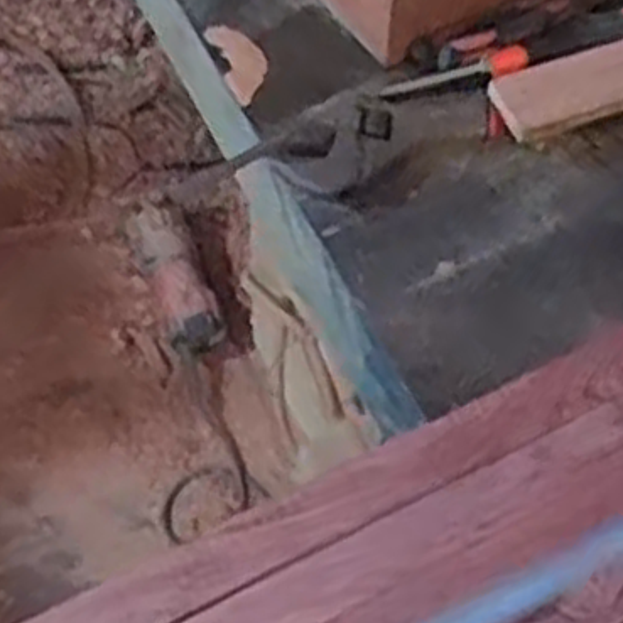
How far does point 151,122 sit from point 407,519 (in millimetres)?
1185

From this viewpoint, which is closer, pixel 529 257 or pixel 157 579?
pixel 157 579

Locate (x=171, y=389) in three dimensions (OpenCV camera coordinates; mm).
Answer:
(-175, 97, 1471)

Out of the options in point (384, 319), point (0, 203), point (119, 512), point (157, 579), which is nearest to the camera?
point (157, 579)

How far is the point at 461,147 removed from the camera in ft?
2.317

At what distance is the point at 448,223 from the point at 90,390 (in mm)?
870

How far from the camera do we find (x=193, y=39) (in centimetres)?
75.8

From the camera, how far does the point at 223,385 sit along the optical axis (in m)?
1.462

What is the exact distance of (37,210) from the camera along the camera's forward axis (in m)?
1.562

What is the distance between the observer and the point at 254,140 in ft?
2.372

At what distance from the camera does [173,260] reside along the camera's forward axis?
147.8cm

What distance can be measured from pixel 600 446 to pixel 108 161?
1163 millimetres

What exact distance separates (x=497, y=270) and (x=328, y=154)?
0.123m

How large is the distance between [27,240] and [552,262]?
1001 millimetres

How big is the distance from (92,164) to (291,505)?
1148 mm

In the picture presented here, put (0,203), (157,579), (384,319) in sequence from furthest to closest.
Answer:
(0,203), (384,319), (157,579)

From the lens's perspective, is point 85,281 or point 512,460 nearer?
point 512,460

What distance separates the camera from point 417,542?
1.647 ft

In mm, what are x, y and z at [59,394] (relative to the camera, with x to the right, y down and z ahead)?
(-314, 103, 1468)

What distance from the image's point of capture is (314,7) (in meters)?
0.760

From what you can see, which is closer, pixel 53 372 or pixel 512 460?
pixel 512 460

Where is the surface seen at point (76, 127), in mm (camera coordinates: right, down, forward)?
(-323, -253, 1602)

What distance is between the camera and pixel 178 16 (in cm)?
76.4
